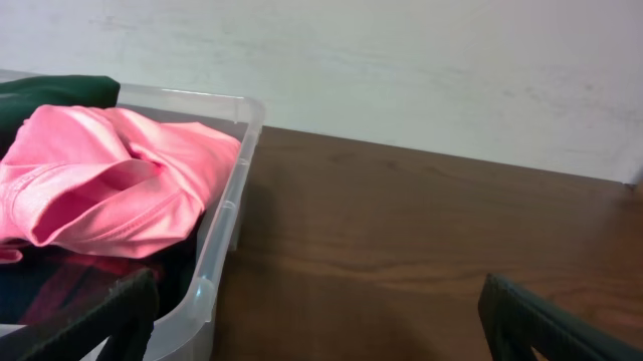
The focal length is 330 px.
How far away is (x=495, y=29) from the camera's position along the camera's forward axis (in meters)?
0.508

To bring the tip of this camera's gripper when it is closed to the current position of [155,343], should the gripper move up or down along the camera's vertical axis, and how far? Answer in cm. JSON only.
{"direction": "down", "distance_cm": 2.6}

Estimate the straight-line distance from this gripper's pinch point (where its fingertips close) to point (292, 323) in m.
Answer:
0.200

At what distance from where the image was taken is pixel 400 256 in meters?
0.362

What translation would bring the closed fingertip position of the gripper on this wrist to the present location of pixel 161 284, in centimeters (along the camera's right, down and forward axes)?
(-9.0, 2.5, 9.0)

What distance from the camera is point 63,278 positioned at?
0.532 feet

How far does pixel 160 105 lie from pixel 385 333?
0.309 metres

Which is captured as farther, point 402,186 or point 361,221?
point 402,186

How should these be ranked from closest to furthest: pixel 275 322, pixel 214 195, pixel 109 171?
pixel 109 171 < pixel 214 195 < pixel 275 322

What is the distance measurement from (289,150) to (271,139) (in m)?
0.047

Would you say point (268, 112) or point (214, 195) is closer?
point (214, 195)

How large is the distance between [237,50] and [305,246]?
14.23 inches

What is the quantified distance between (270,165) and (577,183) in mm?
554

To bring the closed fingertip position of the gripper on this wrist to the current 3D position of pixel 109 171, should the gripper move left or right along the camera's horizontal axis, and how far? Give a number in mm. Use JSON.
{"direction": "left", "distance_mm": 108}

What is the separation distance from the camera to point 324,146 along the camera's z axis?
577mm

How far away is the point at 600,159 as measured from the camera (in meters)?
0.605

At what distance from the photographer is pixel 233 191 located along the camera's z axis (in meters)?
0.200

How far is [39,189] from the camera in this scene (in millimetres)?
142

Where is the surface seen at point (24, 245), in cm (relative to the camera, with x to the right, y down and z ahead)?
(-14.5, 3.3, 15.9)

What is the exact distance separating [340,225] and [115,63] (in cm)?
49.6

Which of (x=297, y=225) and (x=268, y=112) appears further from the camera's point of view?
(x=268, y=112)

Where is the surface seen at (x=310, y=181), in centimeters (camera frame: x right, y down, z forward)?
(-1.1, 0.3, 47.5)

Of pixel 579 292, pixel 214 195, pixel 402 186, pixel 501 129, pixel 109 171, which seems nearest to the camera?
pixel 109 171

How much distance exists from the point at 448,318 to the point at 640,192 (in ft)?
1.831

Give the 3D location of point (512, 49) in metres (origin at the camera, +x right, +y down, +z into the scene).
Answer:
(0.314, -0.210, 0.522)

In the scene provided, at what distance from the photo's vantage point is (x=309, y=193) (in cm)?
44.8

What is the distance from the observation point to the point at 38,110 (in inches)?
7.17
